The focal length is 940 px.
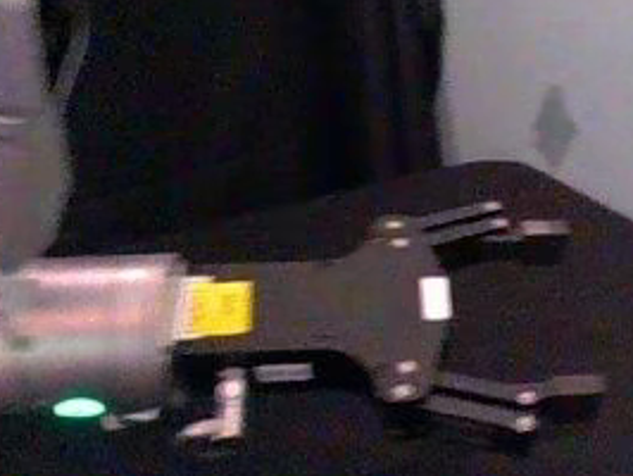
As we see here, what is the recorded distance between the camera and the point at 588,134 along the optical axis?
0.733m

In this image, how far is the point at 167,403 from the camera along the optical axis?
344 mm

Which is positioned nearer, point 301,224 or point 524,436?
point 524,436

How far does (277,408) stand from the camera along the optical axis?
0.529 meters

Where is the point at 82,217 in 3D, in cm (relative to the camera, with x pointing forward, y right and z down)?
(97.6, -22.9, -1.9)

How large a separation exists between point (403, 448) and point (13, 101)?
0.947ft

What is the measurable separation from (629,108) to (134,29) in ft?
1.589

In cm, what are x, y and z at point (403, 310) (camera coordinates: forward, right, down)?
(33.4, 3.1, 2.6)

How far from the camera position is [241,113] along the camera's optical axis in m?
0.985

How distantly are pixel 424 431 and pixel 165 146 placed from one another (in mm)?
702

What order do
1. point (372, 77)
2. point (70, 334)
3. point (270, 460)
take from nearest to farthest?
point (70, 334), point (270, 460), point (372, 77)

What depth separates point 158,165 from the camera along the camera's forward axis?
3.216ft

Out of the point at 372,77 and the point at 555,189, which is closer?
the point at 555,189

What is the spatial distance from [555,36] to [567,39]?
0.020 meters

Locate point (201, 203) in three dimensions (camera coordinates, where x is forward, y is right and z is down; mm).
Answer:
(1008, -117, -35)

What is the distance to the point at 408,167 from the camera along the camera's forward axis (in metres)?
1.007

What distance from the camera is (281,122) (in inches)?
39.46

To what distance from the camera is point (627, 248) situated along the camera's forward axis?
0.644 m

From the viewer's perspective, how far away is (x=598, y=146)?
72.2 cm

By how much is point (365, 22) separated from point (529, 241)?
615 mm

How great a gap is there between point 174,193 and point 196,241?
0.212 m

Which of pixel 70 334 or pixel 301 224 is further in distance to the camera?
pixel 301 224

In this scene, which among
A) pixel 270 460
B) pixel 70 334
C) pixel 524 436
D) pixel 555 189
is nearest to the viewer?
pixel 524 436
